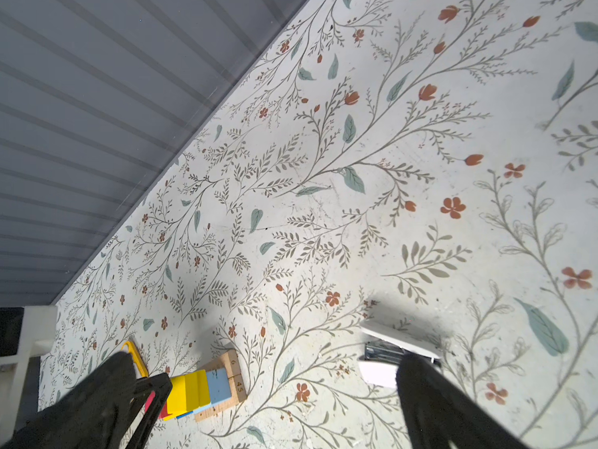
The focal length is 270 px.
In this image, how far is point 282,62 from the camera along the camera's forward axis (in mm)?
369

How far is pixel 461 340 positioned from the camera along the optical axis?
0.723ft

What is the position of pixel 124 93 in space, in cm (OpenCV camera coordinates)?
(-26.6, -18.7, 37.2)

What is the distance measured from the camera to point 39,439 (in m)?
0.053

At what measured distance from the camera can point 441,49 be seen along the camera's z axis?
0.265 meters

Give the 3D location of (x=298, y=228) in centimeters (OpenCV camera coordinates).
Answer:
(-0.3, 0.4, 30.9)

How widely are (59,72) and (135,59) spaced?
0.099 metres

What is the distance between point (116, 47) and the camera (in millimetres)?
324

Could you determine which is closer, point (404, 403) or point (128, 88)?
point (404, 403)

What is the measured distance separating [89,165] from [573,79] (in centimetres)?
61.1

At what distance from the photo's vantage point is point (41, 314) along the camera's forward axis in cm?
17.9

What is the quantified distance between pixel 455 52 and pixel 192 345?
428mm

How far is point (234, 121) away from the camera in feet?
1.314

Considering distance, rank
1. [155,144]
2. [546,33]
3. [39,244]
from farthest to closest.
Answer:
[39,244] > [155,144] > [546,33]

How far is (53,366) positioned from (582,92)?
0.931 m

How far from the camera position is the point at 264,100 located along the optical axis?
14.73 inches

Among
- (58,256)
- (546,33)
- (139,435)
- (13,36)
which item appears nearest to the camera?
(139,435)

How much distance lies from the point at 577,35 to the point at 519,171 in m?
0.100

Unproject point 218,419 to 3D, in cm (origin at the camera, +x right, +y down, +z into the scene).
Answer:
(-9.7, 21.3, 31.6)

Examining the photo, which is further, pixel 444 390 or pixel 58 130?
pixel 58 130

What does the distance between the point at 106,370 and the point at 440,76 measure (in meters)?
0.311

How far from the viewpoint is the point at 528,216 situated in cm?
21.4

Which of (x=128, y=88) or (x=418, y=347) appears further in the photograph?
(x=128, y=88)
